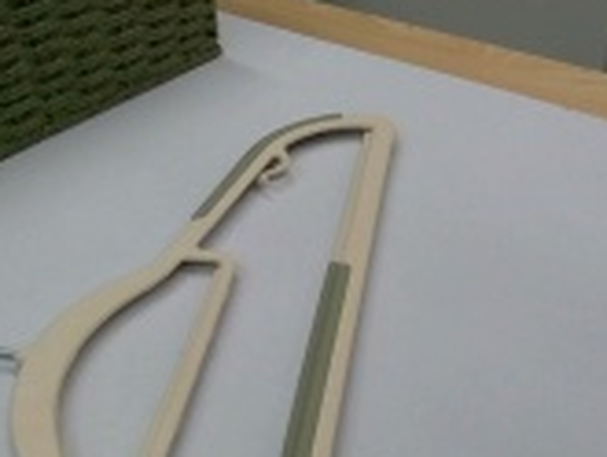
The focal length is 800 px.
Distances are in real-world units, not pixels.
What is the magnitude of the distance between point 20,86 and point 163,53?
10.3cm

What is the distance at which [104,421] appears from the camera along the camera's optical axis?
29.2 cm

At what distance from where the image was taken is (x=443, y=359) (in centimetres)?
31.3

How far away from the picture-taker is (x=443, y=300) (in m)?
0.342

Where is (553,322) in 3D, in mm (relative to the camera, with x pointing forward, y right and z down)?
(328, 99, 38)

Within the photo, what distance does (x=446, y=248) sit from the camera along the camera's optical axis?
370mm

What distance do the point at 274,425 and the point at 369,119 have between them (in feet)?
0.721

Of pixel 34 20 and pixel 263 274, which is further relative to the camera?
pixel 34 20

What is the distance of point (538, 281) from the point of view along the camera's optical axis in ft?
1.142

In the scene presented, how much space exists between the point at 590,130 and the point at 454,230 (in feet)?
0.387

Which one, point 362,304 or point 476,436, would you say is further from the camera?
point 362,304

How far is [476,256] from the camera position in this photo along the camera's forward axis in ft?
1.195

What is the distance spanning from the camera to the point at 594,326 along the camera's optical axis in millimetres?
326

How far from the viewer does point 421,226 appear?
0.385 meters

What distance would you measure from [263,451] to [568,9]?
4.656 ft

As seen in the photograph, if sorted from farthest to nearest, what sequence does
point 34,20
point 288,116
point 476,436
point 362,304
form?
point 288,116
point 34,20
point 362,304
point 476,436

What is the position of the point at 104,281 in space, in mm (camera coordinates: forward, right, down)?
(361, -92, 25)

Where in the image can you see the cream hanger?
(314, 355)
